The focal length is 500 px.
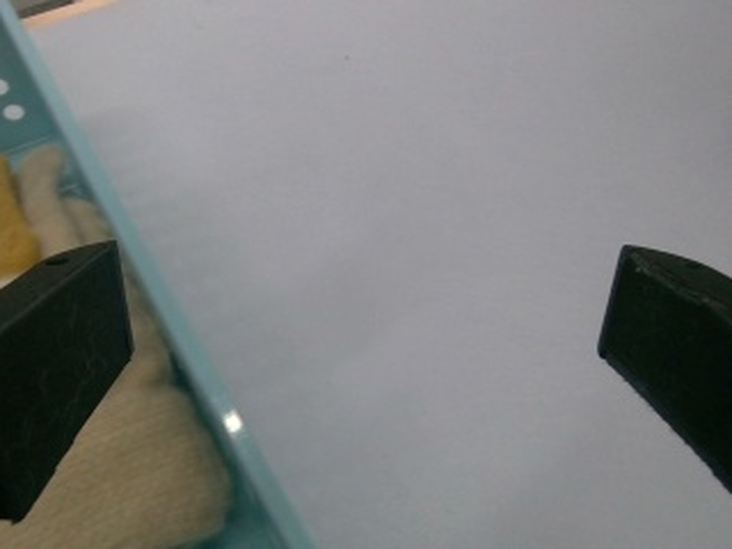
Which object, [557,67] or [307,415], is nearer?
[307,415]

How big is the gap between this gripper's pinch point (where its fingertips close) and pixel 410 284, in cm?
13.8

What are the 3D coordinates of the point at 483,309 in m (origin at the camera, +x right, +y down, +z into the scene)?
(0.057, 0.017, 0.247)

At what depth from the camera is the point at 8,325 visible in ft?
0.202

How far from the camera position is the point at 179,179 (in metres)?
0.260

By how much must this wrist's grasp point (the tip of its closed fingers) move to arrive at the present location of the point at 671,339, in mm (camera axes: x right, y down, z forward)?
(44, 8, -33)

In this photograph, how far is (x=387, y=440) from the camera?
8.24 inches

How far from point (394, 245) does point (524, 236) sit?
0.238 feet

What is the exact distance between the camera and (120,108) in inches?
11.02

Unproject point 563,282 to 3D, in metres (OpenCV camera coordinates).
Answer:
(0.101, 0.004, 0.262)

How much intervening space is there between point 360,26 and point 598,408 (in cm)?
28.3

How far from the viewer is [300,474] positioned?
0.198 metres

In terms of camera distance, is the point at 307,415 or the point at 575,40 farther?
the point at 575,40

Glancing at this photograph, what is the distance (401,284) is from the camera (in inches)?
9.75

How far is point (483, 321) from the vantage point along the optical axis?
244 millimetres

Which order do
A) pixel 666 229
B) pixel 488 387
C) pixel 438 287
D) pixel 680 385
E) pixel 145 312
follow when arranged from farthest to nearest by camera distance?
1. pixel 666 229
2. pixel 438 287
3. pixel 488 387
4. pixel 145 312
5. pixel 680 385

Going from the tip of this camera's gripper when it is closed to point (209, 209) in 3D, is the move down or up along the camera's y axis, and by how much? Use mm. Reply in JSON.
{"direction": "up", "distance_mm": 36}

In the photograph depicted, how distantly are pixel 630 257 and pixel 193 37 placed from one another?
319mm

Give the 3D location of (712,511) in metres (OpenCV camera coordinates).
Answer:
(0.144, 0.099, 0.216)

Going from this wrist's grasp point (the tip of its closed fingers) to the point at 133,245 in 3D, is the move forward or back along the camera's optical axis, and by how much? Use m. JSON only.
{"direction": "forward", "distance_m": 0.035}

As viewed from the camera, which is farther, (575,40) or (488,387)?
(575,40)

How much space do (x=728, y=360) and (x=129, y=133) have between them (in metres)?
0.287

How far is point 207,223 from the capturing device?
0.249 meters

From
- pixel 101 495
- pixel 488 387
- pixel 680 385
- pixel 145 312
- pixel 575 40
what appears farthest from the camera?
pixel 575 40

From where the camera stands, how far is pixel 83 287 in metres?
0.077

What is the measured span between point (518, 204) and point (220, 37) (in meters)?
0.219

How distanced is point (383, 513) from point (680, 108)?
0.322 metres
